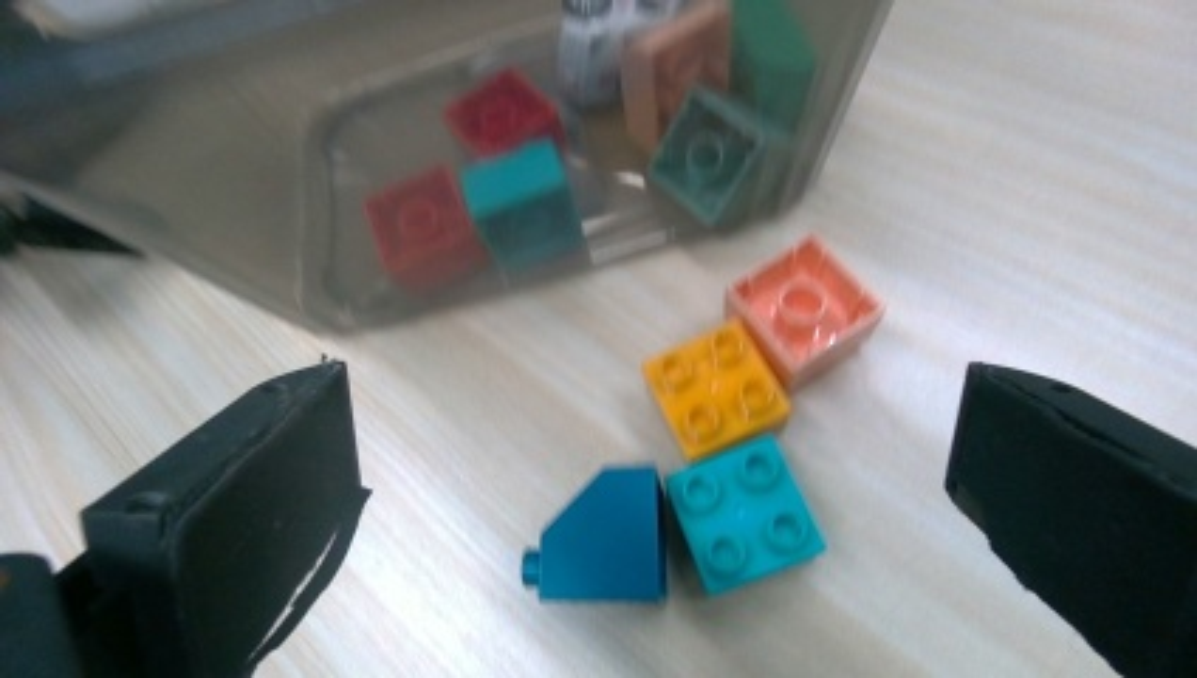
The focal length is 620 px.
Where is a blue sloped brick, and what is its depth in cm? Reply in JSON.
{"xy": [608, 540], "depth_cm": 14.8}
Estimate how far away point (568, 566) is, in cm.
14.8
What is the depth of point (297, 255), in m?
0.165
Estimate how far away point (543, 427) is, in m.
0.196
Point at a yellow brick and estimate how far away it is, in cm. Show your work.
Position in the image: (712, 385)
Opposite edges: (663, 417), (770, 364)
Apparent size = √((770 − 663)² + (417 − 364)²) = 119 px
Physical size ≈ 3.3 cm
Depth = focal length × physical size / apparent size = 620 × 3.3 / 119 = 17.2 cm
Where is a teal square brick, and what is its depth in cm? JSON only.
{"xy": [741, 509], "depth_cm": 15.7}
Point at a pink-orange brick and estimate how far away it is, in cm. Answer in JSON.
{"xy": [803, 309], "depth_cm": 17.7}
